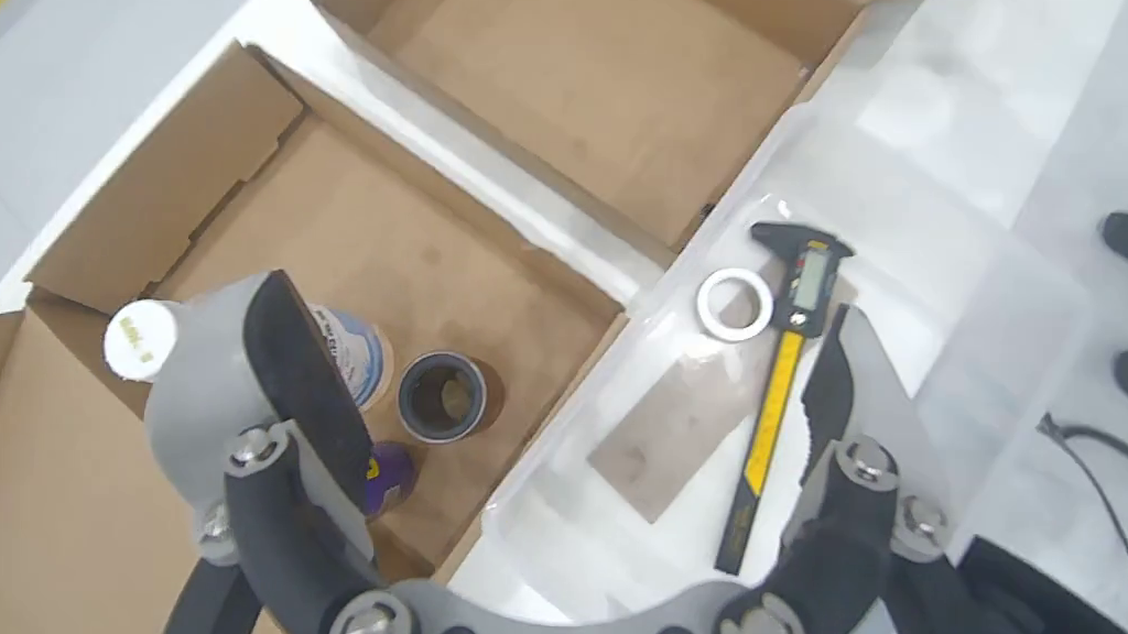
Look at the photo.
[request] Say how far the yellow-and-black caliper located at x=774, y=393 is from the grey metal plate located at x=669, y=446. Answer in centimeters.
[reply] ~7.7 cm
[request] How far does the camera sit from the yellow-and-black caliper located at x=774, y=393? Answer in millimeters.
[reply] Roughly 344 mm.
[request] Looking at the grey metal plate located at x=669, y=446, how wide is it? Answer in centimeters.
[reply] It's about 5.8 cm across.
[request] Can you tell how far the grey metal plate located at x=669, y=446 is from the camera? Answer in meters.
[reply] Around 0.348 m.
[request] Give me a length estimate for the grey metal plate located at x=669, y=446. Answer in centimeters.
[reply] 13.1 cm end to end.
